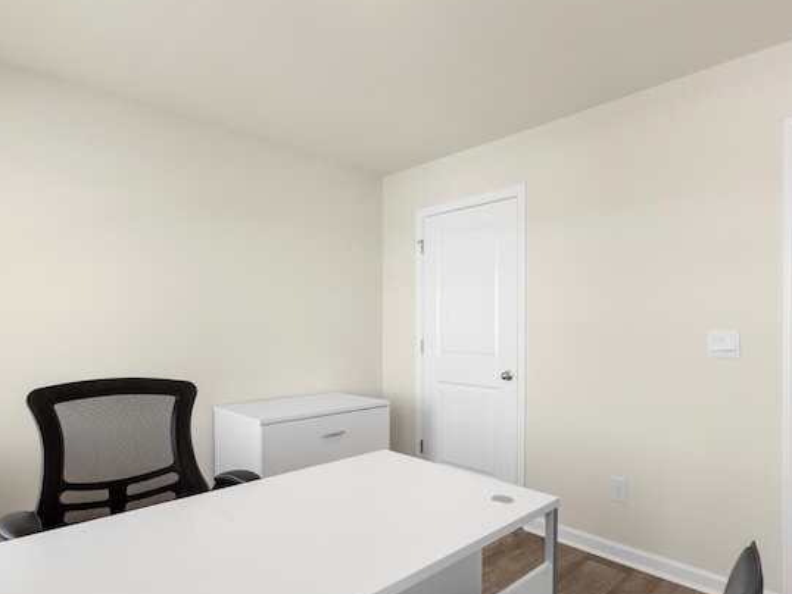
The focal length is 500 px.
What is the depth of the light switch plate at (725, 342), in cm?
220.9
